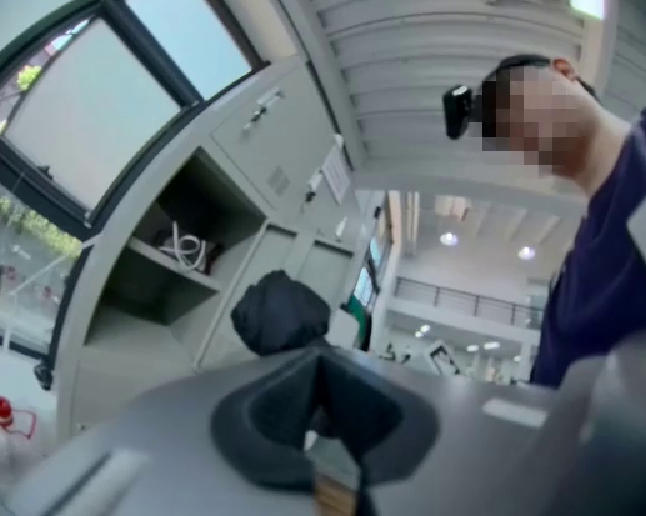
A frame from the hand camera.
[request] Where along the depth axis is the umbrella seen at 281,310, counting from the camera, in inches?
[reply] approx. 7.5 inches
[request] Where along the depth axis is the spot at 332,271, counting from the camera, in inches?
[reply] approx. 17.3 inches
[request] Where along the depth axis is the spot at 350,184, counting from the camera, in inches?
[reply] approx. 34.2 inches
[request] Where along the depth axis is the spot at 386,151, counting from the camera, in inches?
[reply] approx. 67.5 inches
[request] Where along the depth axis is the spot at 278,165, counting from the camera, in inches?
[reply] approx. 18.4 inches
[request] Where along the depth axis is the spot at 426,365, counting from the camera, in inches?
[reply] approx. 8.0 inches
